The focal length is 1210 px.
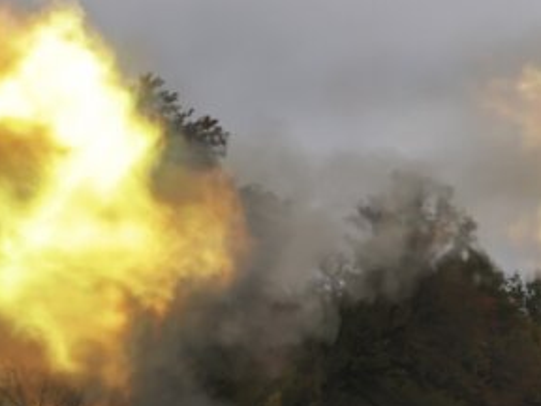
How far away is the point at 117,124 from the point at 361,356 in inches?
1310

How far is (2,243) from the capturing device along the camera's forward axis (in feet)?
74.0

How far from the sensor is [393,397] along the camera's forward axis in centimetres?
5458

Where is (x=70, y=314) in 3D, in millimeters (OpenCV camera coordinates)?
(-3769, 2108, 22822)

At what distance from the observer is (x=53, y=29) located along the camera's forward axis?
22.4 metres

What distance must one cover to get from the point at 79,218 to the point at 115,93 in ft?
7.87

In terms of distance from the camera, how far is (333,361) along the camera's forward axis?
53.1 metres

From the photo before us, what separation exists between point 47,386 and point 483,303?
129ft

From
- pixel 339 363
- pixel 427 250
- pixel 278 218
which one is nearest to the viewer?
pixel 278 218

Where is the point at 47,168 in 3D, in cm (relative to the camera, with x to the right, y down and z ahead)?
(-404, -63, 2209)

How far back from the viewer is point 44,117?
2222cm

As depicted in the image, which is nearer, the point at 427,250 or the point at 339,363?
the point at 427,250

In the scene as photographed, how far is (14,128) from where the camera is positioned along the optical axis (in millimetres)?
22205

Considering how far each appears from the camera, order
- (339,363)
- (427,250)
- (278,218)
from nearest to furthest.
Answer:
(278,218) → (427,250) → (339,363)

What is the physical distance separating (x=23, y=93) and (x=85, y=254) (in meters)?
3.15

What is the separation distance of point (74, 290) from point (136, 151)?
283 centimetres

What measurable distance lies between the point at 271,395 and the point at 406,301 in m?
13.2

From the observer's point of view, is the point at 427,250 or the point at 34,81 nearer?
the point at 34,81

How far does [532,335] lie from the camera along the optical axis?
76.5 metres

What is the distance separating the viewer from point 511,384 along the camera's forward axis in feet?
212

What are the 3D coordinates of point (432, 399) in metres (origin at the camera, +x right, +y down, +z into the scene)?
(7.52, 9.09, 55.77)

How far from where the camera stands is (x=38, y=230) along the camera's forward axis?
22.2 m

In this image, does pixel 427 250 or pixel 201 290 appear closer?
pixel 201 290
